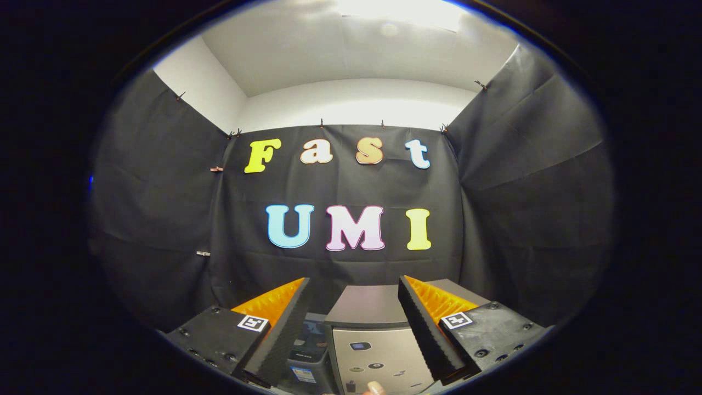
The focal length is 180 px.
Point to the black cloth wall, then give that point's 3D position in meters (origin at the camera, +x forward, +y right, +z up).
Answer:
(339, 269), at (1.017, -0.095, -0.442)

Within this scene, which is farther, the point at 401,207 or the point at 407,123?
the point at 407,123

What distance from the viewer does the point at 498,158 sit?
754mm

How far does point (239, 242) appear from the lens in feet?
3.425

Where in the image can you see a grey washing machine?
(378, 340)

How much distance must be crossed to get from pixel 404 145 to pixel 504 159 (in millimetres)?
804

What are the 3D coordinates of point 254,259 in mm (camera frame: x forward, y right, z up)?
(1012, -675, -419)

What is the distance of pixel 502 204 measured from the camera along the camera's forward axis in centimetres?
75.4

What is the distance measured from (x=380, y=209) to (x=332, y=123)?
1.087 meters

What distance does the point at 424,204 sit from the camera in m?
1.158

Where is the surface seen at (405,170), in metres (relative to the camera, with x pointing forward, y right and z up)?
(1.249, 0.364, 0.284)

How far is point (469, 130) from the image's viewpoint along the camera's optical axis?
100.3cm

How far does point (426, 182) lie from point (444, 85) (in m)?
2.103

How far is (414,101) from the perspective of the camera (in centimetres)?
166.1

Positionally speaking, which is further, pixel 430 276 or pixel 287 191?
pixel 287 191

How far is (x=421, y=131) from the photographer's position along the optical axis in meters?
1.381

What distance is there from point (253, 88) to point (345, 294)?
3.054 meters

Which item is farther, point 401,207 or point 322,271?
point 401,207

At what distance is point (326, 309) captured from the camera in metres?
0.918
